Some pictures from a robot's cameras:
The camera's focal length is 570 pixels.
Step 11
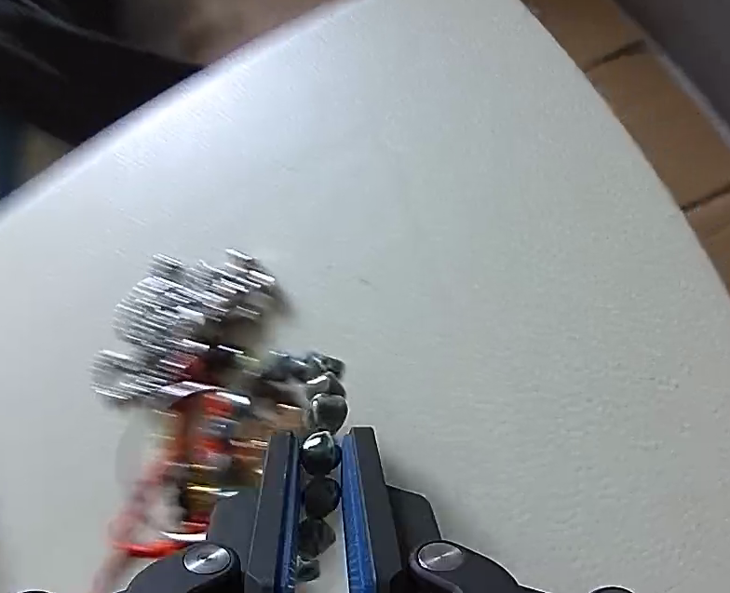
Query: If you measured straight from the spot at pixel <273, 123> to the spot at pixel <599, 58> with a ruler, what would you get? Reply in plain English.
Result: About 64.7cm apart.
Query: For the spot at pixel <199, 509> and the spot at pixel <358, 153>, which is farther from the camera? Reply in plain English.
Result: Probably the spot at pixel <358, 153>.
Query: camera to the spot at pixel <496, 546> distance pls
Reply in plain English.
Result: The depth is 13.9cm.
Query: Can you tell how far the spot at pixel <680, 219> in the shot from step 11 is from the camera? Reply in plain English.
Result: About 15.2cm from the camera.
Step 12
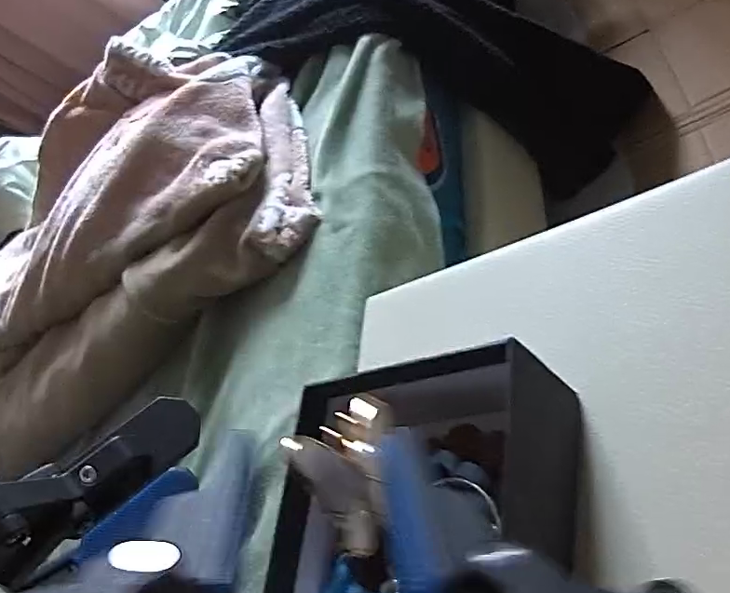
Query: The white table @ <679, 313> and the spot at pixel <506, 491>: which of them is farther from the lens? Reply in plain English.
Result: The white table @ <679, 313> is farther.
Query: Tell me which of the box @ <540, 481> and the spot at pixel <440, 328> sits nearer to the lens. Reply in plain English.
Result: The box @ <540, 481> sits closer.
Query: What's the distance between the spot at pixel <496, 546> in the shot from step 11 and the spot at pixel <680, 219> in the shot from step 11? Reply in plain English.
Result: It's about 10.7cm.
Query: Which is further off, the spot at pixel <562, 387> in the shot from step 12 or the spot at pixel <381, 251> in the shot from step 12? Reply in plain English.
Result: The spot at pixel <381, 251> in the shot from step 12 is deeper.
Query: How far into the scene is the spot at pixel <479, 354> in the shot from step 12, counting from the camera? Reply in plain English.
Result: Its depth is about 19.2cm.
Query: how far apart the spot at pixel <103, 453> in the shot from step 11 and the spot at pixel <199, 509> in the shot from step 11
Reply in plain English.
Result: Roughly 5.3cm.
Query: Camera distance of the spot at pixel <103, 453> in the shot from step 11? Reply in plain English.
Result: Roughly 19.3cm.
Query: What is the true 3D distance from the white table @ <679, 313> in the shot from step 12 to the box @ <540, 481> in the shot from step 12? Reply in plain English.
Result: I get 8.8cm.
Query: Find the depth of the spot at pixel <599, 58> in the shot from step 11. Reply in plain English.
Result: Somewhere near 69.5cm.
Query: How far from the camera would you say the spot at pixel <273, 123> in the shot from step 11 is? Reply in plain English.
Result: Looks like 22.4cm.
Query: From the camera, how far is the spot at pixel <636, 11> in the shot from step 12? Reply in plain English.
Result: Roughly 88.3cm from the viewpoint.
